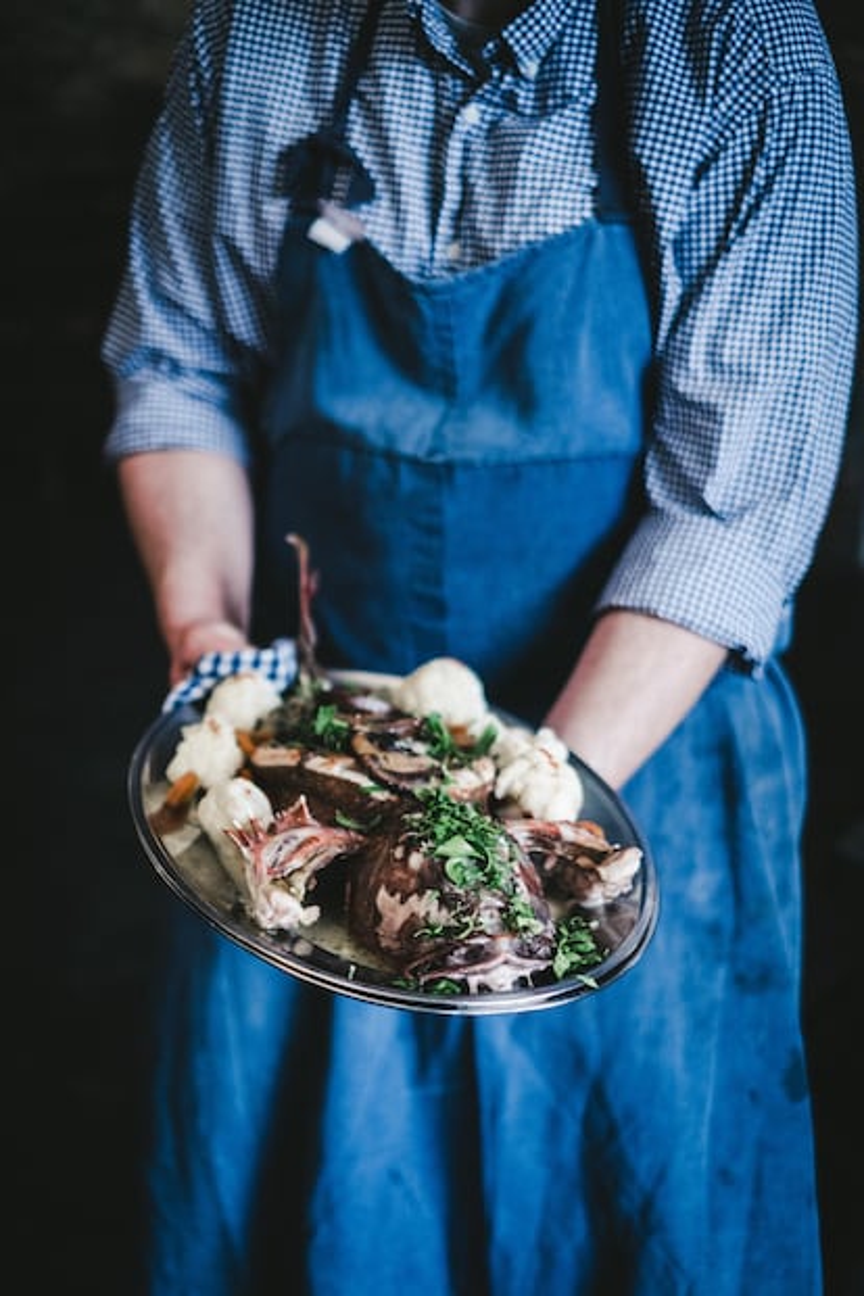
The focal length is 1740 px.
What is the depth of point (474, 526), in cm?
134.0
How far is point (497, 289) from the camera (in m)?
1.30
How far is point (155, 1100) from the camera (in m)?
1.41
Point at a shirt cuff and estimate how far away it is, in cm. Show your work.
Position in the image: (704, 585)
Endpoints: (627, 547), (787, 625)
Apparent size = √((787 - 627)² + (625 - 547)²) = 178 px
Actual size ≈ 13.0 cm
Distance from the camera = focal length × actual size / apparent size = 1740 × 13.0 / 178 = 127.1 cm
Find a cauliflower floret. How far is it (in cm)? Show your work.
Position in the image: (230, 817)
Endpoints: (234, 881), (236, 779)
Apparent size = √((236 - 234)² + (881 - 779)²) = 102 px
Actual size ≈ 6.5 cm
Distance from the camera = focal length × actual size / apparent size = 1740 × 6.5 / 102 = 110.9 cm
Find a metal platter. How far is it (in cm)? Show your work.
Position in the image: (332, 938)
Endpoints: (149, 858), (641, 950)
Apparent size = √((641 - 149)² + (950 - 858)²) = 501 px
Actual size ≈ 30.8 cm
Distance from the camera = focal length × actual size / apparent size = 1740 × 30.8 / 501 = 107.0 cm
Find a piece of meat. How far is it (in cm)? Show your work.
Position in the image: (451, 900)
Endpoints: (360, 852), (552, 954)
Apparent size = √((552 - 360)² + (954 - 852)²) = 217 px
Actual size ≈ 13.0 cm
Distance from the camera = focal length × actual size / apparent size = 1740 × 13.0 / 217 = 104.2 cm
